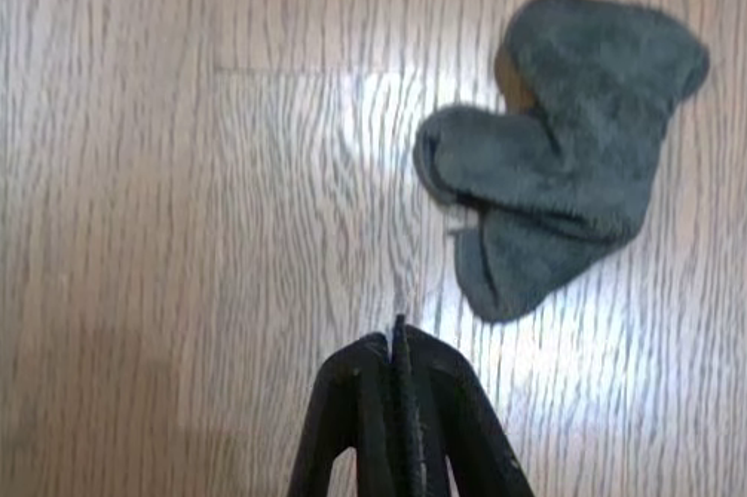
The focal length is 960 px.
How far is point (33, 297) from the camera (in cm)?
58.7
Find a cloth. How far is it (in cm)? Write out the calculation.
Pixel: (557, 147)
Endpoints: (454, 268), (666, 14)
Span in pixels = sqrt((666 - 454)**2 + (268 - 14)**2) = 331 px
Actual span ~ 19.2 cm
Depth = focal length * actual span / span in pixels = 960 * 19.2 / 331 = 55.7 cm
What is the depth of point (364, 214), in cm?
58.0
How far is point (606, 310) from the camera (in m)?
0.580
